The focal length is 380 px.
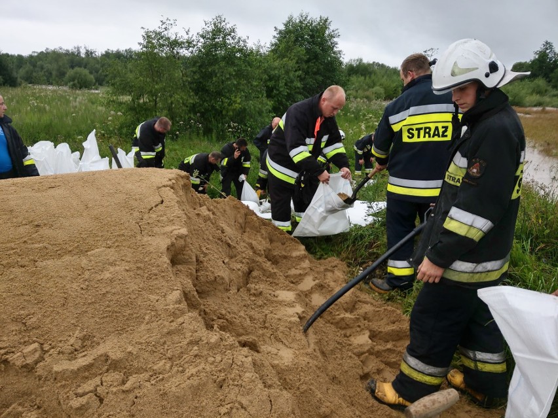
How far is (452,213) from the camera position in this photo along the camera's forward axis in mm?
2020

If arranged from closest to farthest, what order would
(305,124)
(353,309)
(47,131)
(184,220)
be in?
(184,220) < (353,309) < (305,124) < (47,131)

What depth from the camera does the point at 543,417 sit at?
1793 millimetres

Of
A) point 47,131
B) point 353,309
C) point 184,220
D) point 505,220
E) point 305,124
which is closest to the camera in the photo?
point 505,220

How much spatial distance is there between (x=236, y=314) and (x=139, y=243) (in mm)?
709

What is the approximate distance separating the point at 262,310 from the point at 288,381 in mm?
633

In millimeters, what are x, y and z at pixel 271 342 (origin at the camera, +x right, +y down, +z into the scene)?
(-44, 789, 2258)

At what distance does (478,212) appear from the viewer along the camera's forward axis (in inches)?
76.4

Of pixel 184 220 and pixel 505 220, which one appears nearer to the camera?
pixel 505 220

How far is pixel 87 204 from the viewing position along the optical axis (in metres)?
2.46

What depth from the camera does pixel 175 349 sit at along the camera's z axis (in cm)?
176

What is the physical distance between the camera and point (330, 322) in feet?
10.0

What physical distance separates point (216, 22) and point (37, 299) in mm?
11420

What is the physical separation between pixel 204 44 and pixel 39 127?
5.02m

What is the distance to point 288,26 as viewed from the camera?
1961 cm

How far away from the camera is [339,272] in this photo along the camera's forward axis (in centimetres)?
402

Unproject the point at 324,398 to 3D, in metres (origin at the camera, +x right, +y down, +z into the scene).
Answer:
(0.24, 1.00, 2.02)

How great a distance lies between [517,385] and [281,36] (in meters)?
20.3

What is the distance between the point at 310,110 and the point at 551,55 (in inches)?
1399

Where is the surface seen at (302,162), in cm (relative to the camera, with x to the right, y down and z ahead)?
(25, -49, 405)

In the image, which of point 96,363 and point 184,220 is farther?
point 184,220

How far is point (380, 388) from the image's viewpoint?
2.49 meters

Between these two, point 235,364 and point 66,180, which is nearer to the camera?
point 235,364
